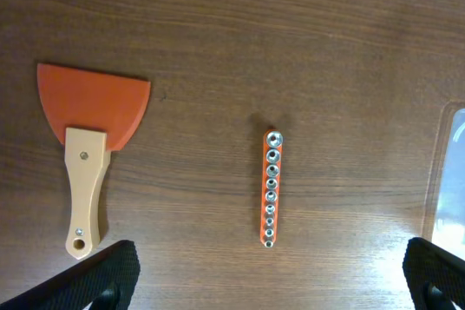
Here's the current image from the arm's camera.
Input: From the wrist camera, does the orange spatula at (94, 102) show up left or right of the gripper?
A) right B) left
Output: B
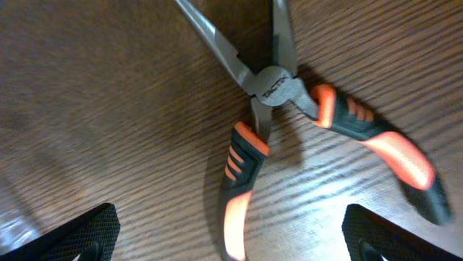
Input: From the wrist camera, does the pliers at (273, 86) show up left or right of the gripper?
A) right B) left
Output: A
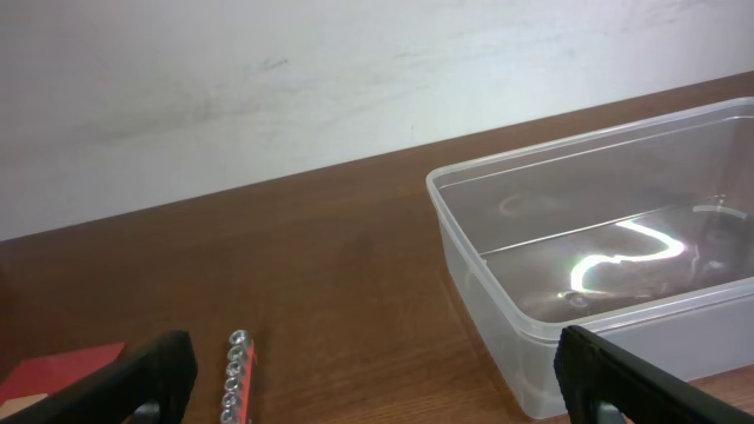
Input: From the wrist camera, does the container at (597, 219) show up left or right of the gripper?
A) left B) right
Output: B
